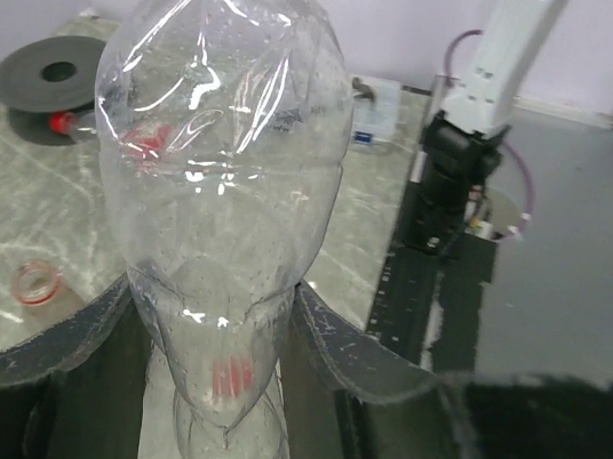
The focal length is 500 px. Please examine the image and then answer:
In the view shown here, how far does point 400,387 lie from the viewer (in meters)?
0.07

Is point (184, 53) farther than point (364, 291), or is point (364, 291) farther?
point (364, 291)

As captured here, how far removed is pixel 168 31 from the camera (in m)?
0.09

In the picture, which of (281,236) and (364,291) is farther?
(364,291)

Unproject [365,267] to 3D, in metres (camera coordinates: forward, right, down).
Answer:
(0.625, 0.070, 0.047)

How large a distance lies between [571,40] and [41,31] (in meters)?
0.90

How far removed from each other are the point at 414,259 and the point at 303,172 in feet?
1.84

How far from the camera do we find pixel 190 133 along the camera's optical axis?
0.09 m

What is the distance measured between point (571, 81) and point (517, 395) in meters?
0.93

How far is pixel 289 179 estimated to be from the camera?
0.299ft

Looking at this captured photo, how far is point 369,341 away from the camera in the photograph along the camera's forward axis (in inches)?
3.59

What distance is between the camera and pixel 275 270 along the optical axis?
96 millimetres

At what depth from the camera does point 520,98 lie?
2.839ft

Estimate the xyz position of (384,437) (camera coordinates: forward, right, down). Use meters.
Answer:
(0.051, 0.008, 0.021)

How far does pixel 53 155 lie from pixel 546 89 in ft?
2.60

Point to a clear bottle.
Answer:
[225, 170]

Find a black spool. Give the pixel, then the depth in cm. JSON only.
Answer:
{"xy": [56, 71], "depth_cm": 72.7}

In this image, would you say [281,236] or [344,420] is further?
[281,236]

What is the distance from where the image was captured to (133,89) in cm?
8.6
